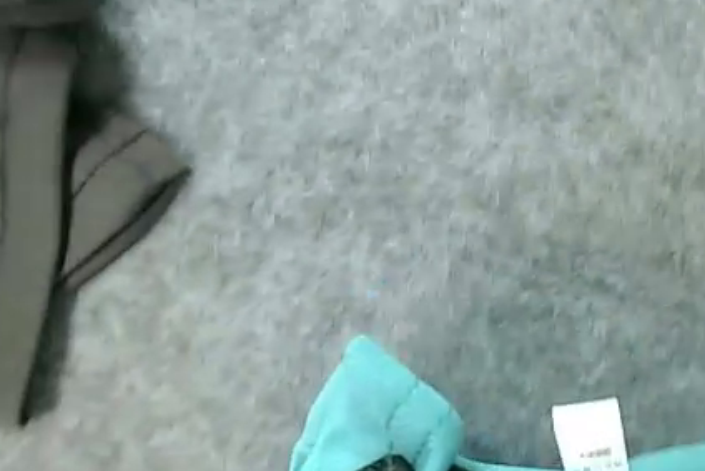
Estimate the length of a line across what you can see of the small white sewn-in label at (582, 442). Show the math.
True size: about 1.7 cm
Opposite edges: (557, 446), (622, 436)
Apparent size = sqrt((622 - 557)^2 + (446 - 436)^2) = 66 px
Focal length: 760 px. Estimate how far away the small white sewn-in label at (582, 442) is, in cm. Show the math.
Depth = focal length * true size / apparent size = 760 * 1.7 / 66 = 19.6 cm
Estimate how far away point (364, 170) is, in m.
0.175
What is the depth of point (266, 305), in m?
0.181
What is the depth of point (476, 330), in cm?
18.3
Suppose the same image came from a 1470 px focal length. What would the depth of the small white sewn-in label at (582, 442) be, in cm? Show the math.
Depth = focal length * true size / apparent size = 1470 * 1.7 / 66 = 37.9 cm
